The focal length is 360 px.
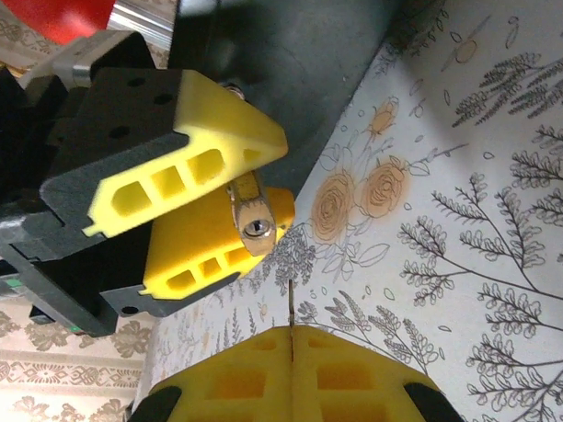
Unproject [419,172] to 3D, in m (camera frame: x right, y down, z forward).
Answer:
(0.057, -0.016, 0.148)

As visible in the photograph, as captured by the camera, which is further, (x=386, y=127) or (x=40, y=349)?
(x=40, y=349)

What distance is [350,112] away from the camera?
0.684 ft

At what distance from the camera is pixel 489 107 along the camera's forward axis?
125mm

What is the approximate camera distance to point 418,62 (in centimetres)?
16.5

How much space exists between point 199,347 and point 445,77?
1.055ft

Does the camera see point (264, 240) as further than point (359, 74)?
No

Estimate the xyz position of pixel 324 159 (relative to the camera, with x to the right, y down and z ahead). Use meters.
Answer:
(0.027, -0.032, 0.223)

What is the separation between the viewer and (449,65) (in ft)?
0.482

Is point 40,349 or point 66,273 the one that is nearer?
point 66,273

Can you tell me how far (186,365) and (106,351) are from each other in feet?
1.223

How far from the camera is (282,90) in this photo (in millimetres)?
162

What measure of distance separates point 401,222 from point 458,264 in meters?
0.034

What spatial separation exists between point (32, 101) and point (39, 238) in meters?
0.051

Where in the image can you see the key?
(292,304)

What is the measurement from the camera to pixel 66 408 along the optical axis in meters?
0.631

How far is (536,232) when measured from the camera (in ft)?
0.330

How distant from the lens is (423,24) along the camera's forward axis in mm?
168
